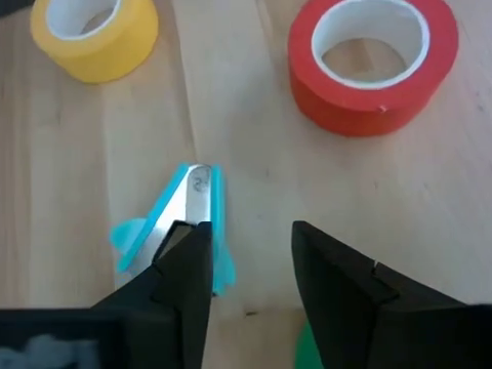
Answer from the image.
left/right + up/down from the gripper axis to the red tape roll at x=356, y=108
Measure in cm.
right by 3.6 centimetres; up by 3.9 centimetres

What's the remaining forward stroke to the red tape roll at x=356, y=108 in cm?
2.8 centimetres

